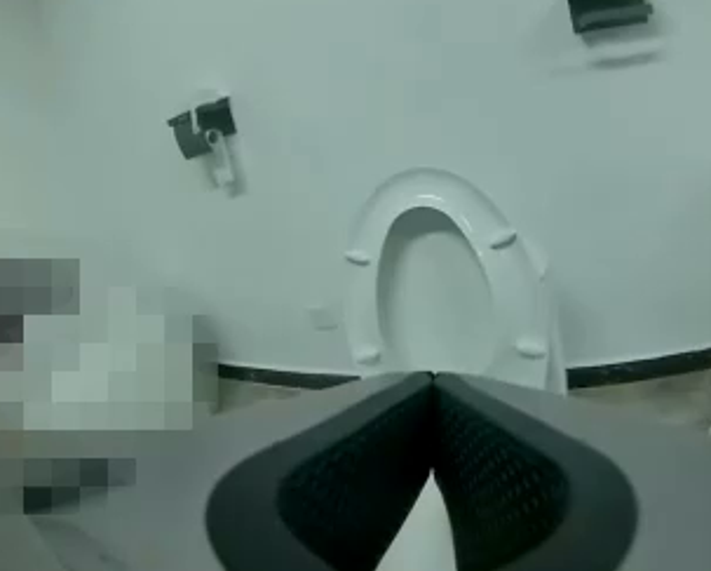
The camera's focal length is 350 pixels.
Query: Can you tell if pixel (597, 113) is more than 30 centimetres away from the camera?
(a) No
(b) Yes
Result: (b) Yes
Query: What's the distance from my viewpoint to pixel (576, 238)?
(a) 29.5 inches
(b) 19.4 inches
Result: (a) 29.5 inches
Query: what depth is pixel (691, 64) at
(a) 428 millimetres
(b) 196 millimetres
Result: (a) 428 millimetres
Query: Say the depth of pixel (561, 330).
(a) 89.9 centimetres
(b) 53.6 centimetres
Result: (a) 89.9 centimetres
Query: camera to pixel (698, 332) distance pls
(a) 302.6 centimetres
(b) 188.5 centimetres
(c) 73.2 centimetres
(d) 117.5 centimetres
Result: (c) 73.2 centimetres
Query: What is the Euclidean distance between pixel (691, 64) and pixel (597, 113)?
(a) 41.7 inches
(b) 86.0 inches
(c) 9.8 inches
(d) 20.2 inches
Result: (c) 9.8 inches
